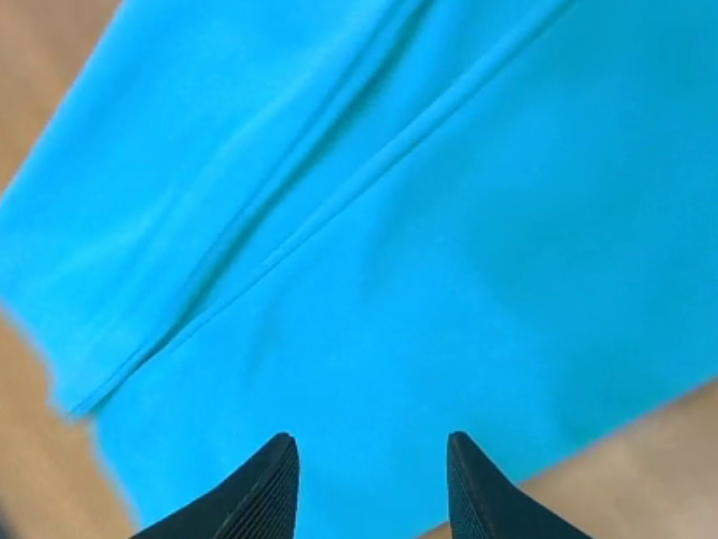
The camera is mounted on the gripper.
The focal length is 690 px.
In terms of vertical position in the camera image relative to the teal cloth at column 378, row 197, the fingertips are further down.
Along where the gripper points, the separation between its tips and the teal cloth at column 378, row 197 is 10.3 cm.
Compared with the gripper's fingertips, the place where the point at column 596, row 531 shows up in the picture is lower.
